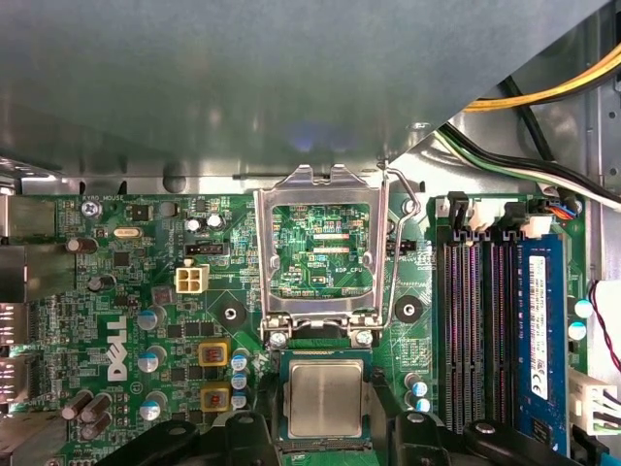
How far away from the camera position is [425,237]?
166mm

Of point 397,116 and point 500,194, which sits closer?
point 397,116

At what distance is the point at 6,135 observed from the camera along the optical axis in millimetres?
100

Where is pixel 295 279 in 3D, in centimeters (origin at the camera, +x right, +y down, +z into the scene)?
(-0.6, 1.7, 16.3)

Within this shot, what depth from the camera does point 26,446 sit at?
0.430ft

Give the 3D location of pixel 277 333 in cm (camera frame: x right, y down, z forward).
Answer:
(-1.4, 4.0, 15.9)

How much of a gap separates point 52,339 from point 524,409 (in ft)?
0.643

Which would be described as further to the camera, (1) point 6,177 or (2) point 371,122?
(1) point 6,177

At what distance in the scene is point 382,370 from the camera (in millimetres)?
160

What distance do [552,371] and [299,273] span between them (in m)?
0.103

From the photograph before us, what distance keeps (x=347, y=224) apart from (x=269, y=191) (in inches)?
1.66

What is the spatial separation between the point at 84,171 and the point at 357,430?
152 millimetres

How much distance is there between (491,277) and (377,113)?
10.7 centimetres

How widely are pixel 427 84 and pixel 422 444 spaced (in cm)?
8.3

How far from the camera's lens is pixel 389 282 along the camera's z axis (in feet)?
0.537

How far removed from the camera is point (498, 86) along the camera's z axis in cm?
17.8

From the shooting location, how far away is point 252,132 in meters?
0.101

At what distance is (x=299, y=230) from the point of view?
0.534 ft

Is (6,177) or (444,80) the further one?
(6,177)

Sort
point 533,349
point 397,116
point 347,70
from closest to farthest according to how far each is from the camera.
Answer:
point 347,70 → point 397,116 → point 533,349

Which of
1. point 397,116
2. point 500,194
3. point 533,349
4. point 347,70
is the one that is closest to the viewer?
point 347,70

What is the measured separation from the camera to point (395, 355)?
0.165 m

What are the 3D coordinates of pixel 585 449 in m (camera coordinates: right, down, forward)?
(0.110, 0.085, 0.152)
